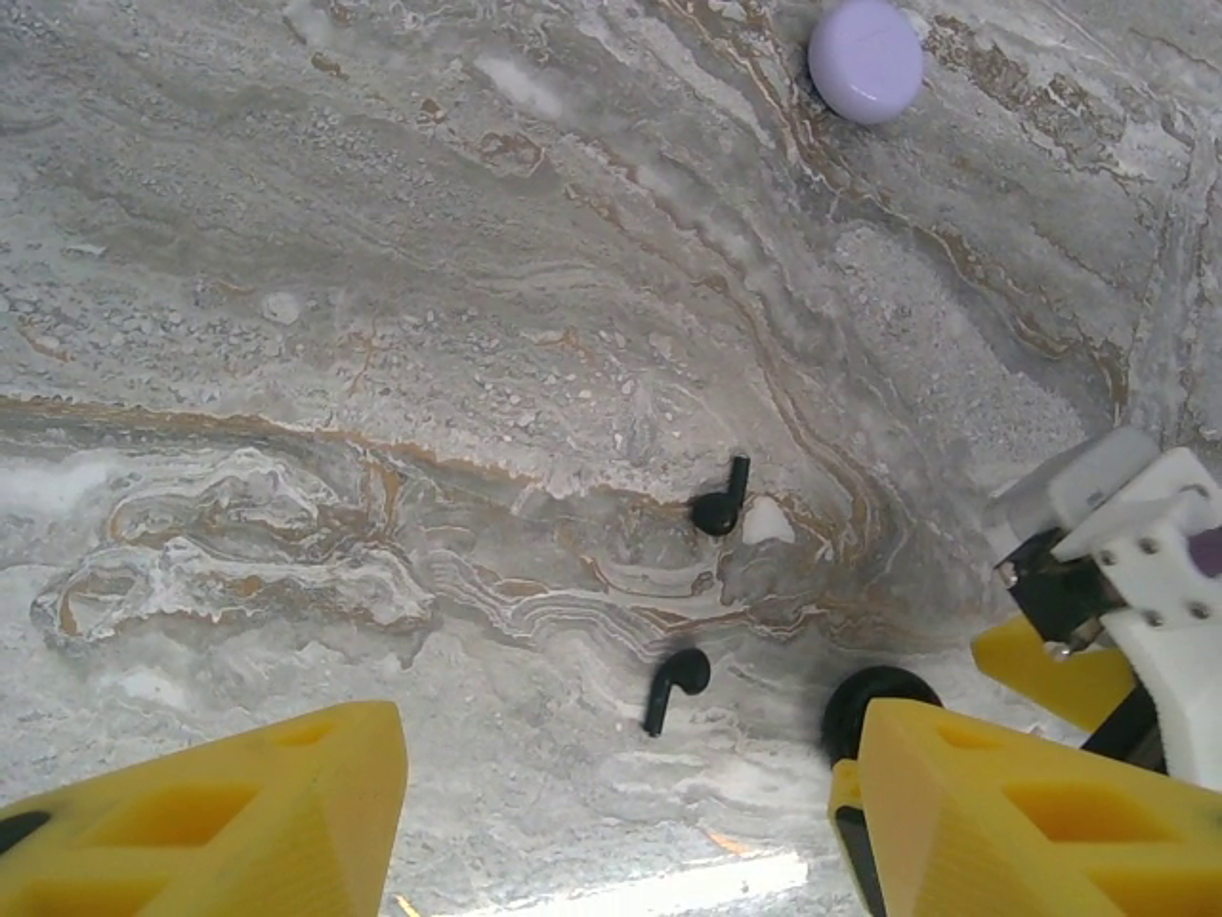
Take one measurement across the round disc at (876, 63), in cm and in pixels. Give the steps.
Real span ≈ 4.8 cm
Edge pixels: (806, 63), (923, 63)
Span in pixels = 923 - 806 = 117 px
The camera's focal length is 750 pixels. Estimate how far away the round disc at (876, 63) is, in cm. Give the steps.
Distance from the camera = focal length · real span / span in pixels = 750 · 4.8 / 117 = 30.8 cm
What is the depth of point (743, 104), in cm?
29.4
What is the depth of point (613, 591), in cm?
25.5
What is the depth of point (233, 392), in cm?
22.2
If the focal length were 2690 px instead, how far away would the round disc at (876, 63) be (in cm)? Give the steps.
Distance from the camera = focal length · real span / span in pixels = 2690 · 4.8 / 117 = 110.4 cm
